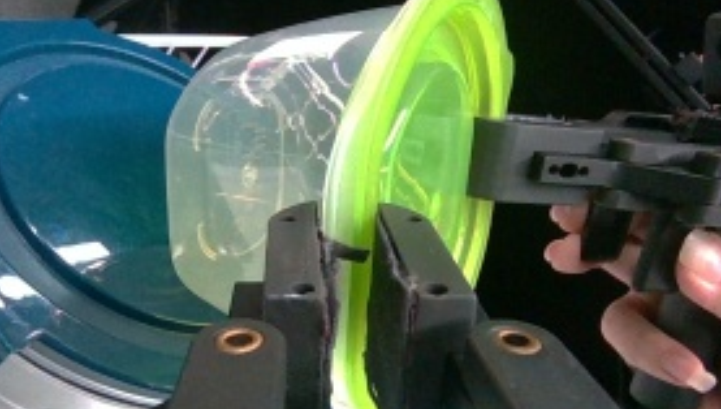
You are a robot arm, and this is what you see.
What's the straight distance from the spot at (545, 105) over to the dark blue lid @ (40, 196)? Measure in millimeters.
approx 1085 millimeters
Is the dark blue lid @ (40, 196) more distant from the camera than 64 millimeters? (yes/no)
yes
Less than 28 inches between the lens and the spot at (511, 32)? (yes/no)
no
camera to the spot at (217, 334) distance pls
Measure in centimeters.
Depth: 7.0 centimeters.
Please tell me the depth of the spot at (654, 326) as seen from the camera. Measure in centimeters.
22.7 centimeters, roughly.
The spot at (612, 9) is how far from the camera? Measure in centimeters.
It's 103.1 centimeters away.
